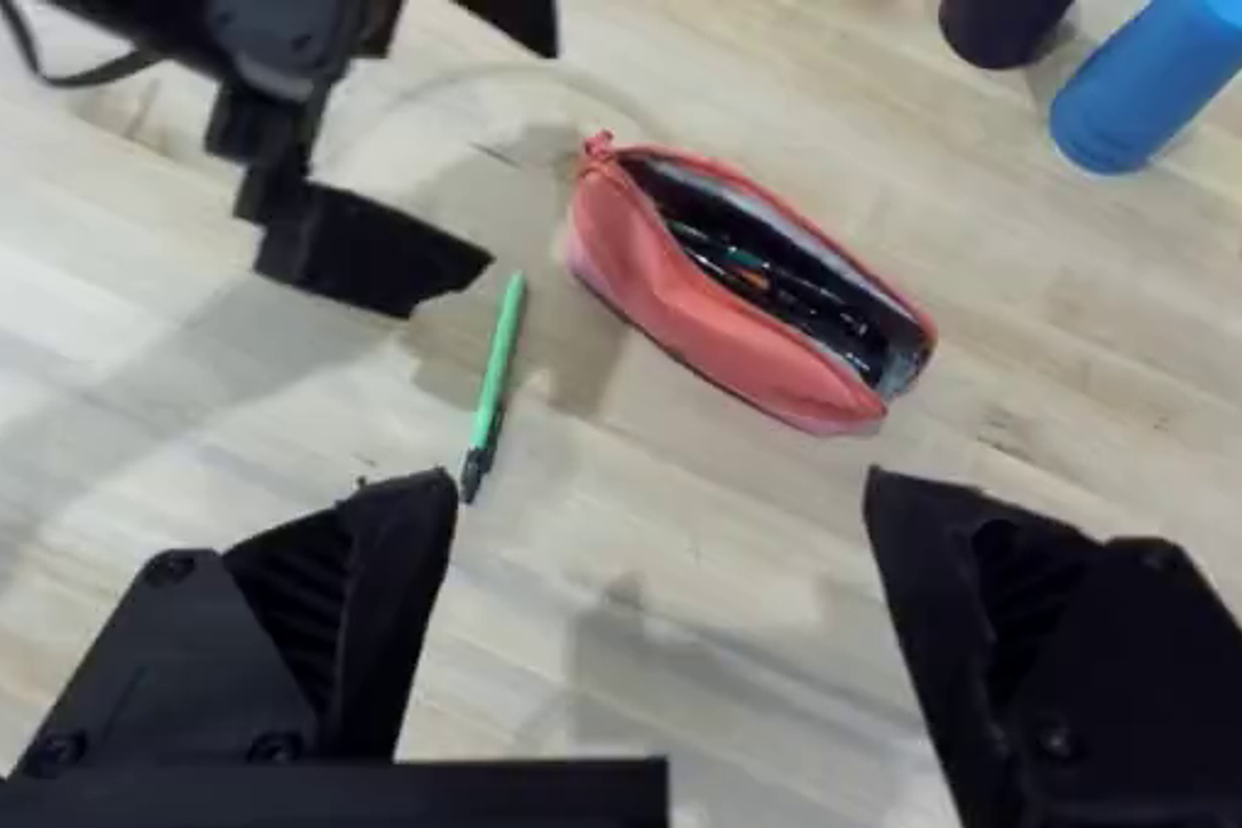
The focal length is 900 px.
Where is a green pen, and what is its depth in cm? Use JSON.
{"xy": [488, 415], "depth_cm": 53.9}
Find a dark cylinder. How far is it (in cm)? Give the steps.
Position in the image: (983, 40)
Edges: (944, 34), (1049, 34)
Size in pixels = 1049 − 944 = 105 px
Actual size ≈ 6.6 cm
Distance = focal length × actual size / size in pixels = 900 × 6.6 / 105 = 56.6 cm
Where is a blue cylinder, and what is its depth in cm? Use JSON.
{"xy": [1152, 74], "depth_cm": 51.3}
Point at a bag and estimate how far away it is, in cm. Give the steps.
Position in the image: (696, 253)
Edges: (584, 165), (886, 403)
Size in pixels = √((886 − 584)² + (403 − 165)²) = 385 px
Actual size ≈ 21.4 cm
Distance = focal length × actual size / size in pixels = 900 × 21.4 / 385 = 50.0 cm
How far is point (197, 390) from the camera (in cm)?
54.0
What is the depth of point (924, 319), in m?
0.485
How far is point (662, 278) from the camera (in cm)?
48.7
